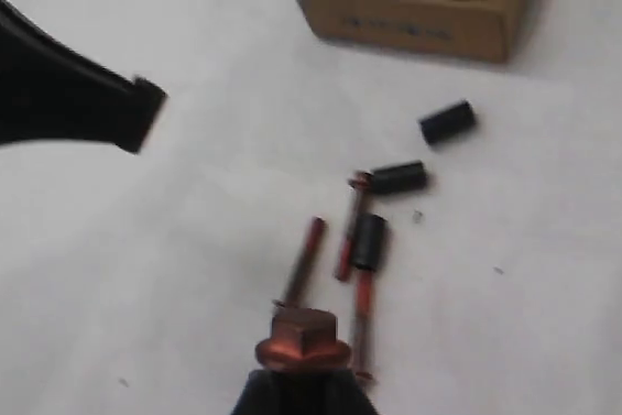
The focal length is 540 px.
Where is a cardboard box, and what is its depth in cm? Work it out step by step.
Location: (425, 26)
Edges: (313, 32), (520, 32)
Apparent size = 520 - 313 = 207 px
Real size ~ 15.0 cm
Distance from the camera = focal length * real size / apparent size = 540 * 15.0 / 207 = 39.1 cm
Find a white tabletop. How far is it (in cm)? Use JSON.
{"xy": [107, 286], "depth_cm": 42.6}
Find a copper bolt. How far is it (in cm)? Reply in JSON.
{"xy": [303, 336], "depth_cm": 10.1}
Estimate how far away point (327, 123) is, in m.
0.40
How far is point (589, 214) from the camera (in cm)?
31.6
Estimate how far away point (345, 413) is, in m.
0.10
